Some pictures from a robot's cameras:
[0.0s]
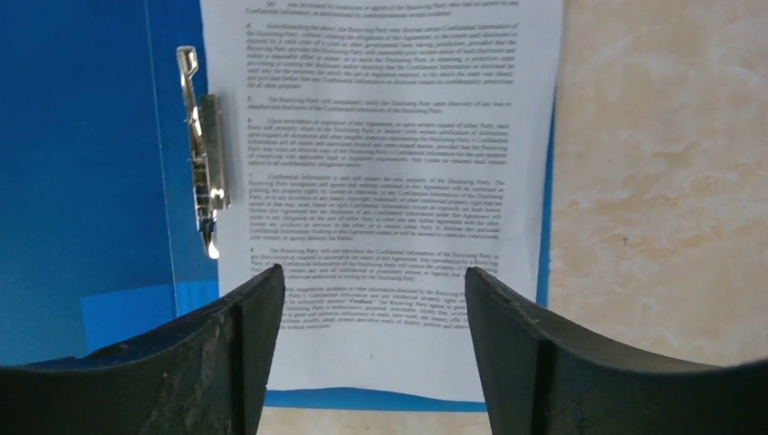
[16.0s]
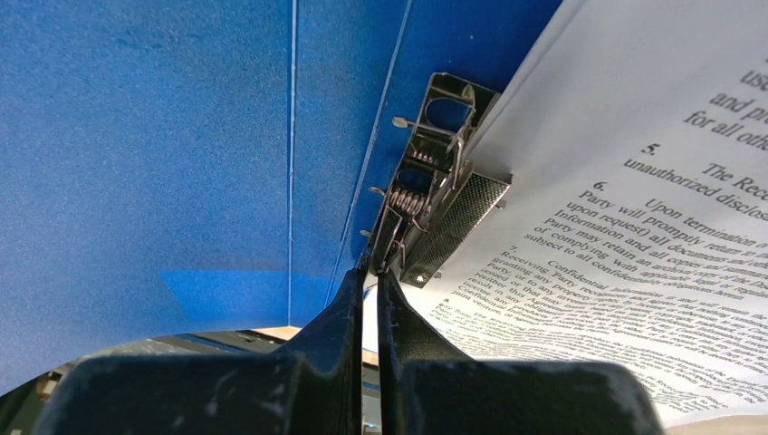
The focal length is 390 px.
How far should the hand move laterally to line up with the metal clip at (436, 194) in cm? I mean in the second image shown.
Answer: 1.7 to the right
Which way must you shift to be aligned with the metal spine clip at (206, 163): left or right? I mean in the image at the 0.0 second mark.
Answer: left
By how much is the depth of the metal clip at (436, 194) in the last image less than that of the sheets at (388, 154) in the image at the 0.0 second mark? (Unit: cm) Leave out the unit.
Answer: 15.6
